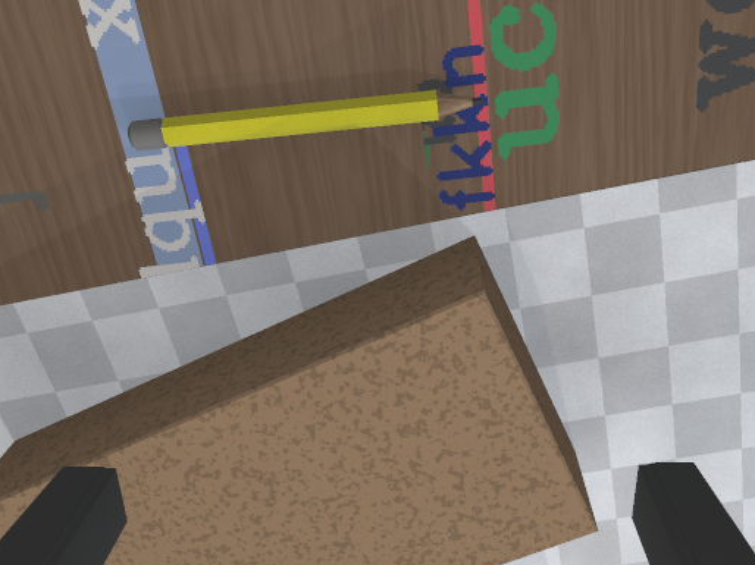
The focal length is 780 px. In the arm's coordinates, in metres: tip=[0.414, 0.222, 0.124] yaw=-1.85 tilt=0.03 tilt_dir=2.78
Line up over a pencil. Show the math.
Pencil: at (295, 119)
Where the gripper would land: (390, 350)
Error right in the picture ≈ -0.025 m
Error up in the picture ≈ 0.050 m
Picture right, in the arm's axes = (cos(yaw), sin(yaw)) = (cos(-1.85), sin(-1.85)) = (-0.276, -0.961)
Picture up, in the arm's axes = (-sin(yaw), cos(yaw)) = (0.961, -0.276)
Move = error right × picture right + error up × picture up = -0.025 × (-0.276, -0.961) + 0.050 × (0.961, -0.276) = (0.055, 0.010) m
Target = tip + move = (0.414, 0.222) + (0.055, 0.010) = (0.469, 0.232) m
Distance to move = √(0.055² + 0.010²) = 0.056 m
Lined up before the move (within 0.02 m)? 0.056 ≥ 0.02, so no
